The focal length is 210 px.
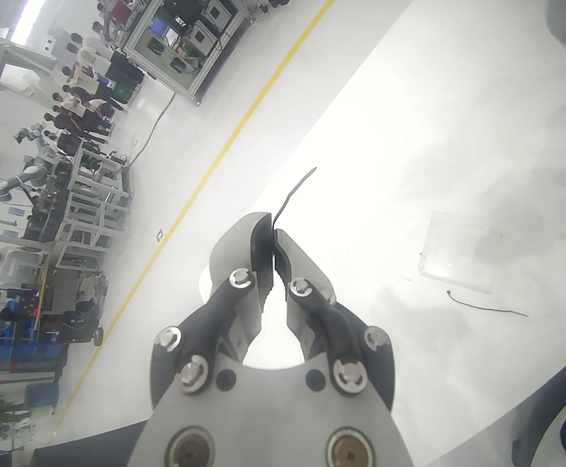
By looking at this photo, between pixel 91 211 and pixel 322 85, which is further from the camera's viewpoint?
pixel 91 211

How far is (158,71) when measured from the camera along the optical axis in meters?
2.266

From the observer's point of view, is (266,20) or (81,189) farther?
(81,189)

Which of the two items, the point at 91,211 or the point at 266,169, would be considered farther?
the point at 91,211

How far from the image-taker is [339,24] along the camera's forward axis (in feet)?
5.048

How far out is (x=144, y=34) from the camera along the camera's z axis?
6.631ft

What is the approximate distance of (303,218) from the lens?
19.33 inches

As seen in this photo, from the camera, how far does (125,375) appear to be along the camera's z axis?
2.219 metres

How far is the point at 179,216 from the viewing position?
2.317 meters

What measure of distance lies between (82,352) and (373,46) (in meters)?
5.540

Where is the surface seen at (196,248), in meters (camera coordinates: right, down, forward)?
(-0.723, 0.143, 1.962)

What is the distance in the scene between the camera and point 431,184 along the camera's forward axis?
0.350 m

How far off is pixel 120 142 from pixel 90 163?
1.554 m

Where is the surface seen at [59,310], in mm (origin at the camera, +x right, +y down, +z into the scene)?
(-3299, 1181, 3019)

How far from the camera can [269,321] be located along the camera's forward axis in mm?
476

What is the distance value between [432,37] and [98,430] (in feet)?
14.114

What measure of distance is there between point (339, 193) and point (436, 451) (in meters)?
0.438
